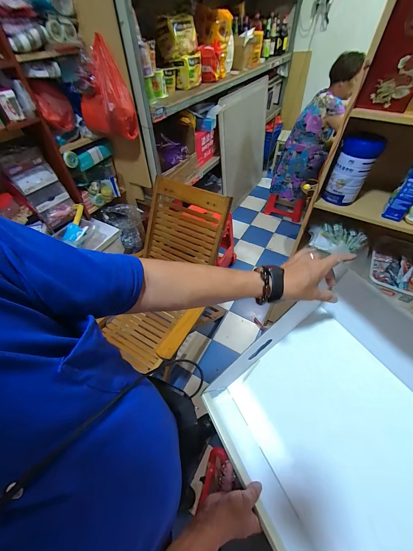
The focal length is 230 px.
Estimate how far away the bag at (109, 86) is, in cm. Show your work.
Edges: (95, 33), (131, 140)
Physical size ≈ 48.0 cm
Size in pixels = √((131 − 95)² + (140 − 33)²) = 113 px
Distance from the camera = focal length × physical size / size in pixels = 230 × 48.0 / 113 = 97.7 cm
